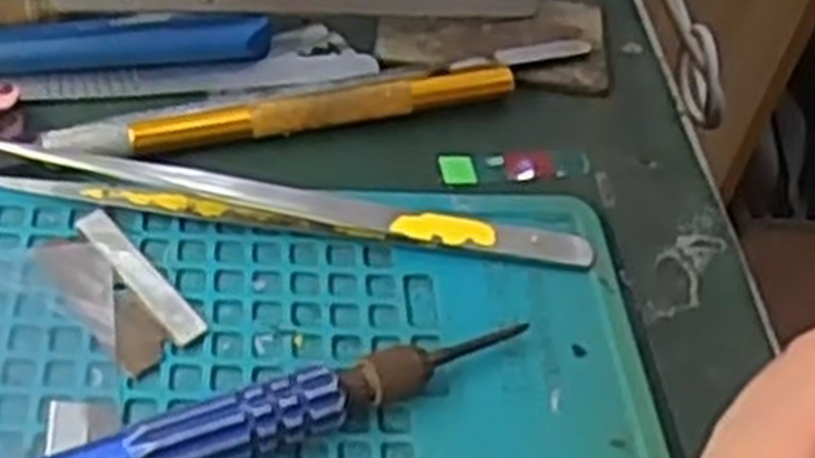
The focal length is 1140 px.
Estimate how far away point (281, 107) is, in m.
0.271
